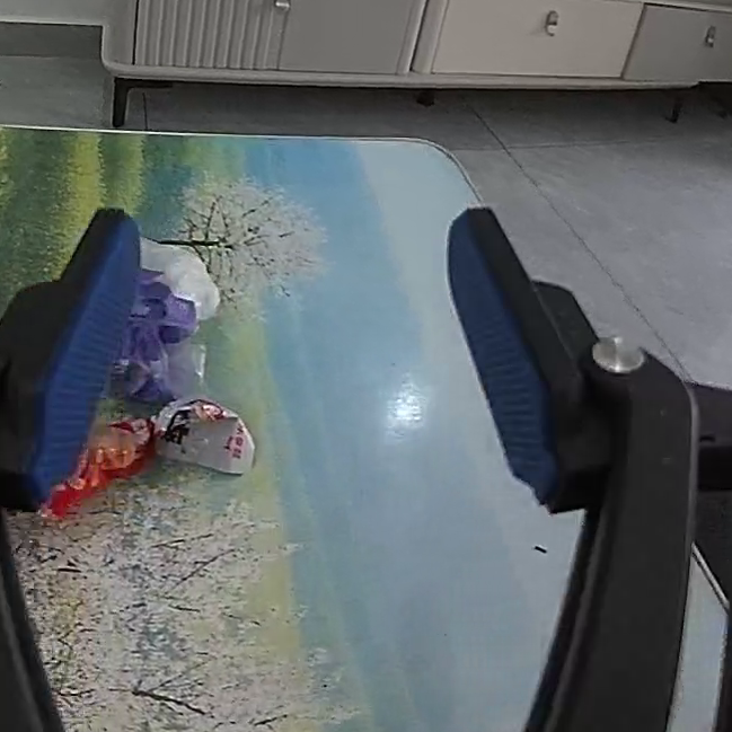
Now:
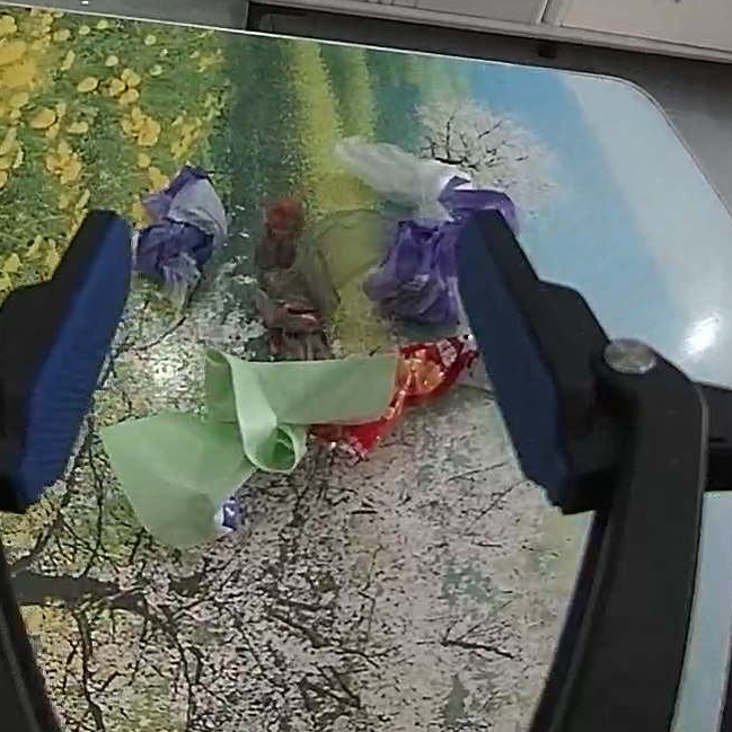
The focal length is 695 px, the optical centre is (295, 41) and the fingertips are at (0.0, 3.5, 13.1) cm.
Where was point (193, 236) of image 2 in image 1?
out of view
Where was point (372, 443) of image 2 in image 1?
[64, 510]
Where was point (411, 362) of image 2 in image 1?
[104, 440]
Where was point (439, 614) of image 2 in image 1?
[132, 666]
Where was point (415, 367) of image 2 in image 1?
[108, 444]
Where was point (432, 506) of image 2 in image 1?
[133, 570]
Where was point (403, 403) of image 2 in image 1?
[100, 476]
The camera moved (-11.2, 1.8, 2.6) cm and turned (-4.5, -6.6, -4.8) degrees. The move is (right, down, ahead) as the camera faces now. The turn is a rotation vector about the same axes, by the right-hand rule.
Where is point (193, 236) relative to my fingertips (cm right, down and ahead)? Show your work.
In image 1: out of view, so can't triangulate
Estimated depth ≈ 30.0 cm
Right of the camera ≈ -4.6 cm
Down from the camera ≈ 8.7 cm
From the fingertips = (right, down, depth) − fingertips = (-4.6, 8.7, 30.0) − (0.0, 3.5, 13.1) = (-4.6, 5.2, 16.9) cm
Is that point where the fingertips would close? no
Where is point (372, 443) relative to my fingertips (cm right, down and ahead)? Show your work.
In image 1: (64, 510)
Lens distortion: too large to triangulate
Estimated depth ≈ 22.8 cm
Right of the camera ≈ 2.9 cm
Down from the camera ≈ 15.1 cm
From the fingertips = (right, down, depth) − fingertips = (2.9, 15.1, 22.8) − (0.0, 3.5, 13.1) = (2.9, 11.6, 9.7) cm
Is that point where the fingertips would close? no
